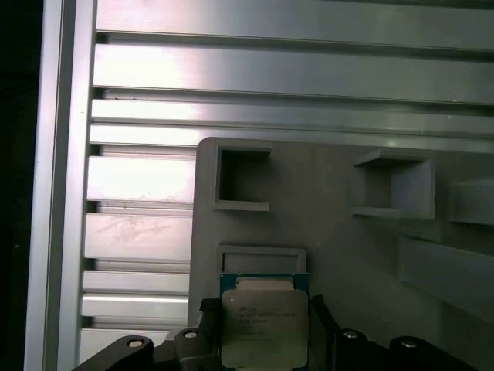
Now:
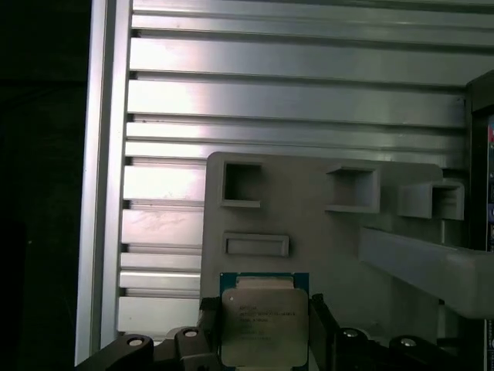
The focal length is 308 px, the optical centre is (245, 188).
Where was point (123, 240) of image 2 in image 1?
[86, 254]
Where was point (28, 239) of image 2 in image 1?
[13, 243]
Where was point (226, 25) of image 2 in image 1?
out of view
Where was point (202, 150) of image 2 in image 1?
[191, 135]
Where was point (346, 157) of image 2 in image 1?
[379, 145]
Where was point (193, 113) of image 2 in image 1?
[180, 87]
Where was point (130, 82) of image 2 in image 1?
[98, 47]
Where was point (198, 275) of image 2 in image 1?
[185, 300]
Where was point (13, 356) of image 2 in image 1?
out of view
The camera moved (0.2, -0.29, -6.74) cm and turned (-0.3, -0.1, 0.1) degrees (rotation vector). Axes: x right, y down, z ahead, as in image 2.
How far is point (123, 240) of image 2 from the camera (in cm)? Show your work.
Match in image 1: (86, 254)
Lens distortion: small
With the camera's turn undone = (86, 254) rotated by (0.3, 0.1, -0.1) degrees = (87, 253)
Parallax in x = 87 - 123 = -36 px
Pixels from centre = 87 - 245 = -158 px
Depth = (focal length * move right - pixels from centre * move ahead) / parallax = (308 * 0.2 - (-158) * (-6.74)) / (-36) = (61.6 - 1064.92) / (-36) = -1003.32 / (-36) = 27.9 cm
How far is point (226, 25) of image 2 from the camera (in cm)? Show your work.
Match in image 1: out of view, so can't triangulate
Estimated depth: about 28.7 cm
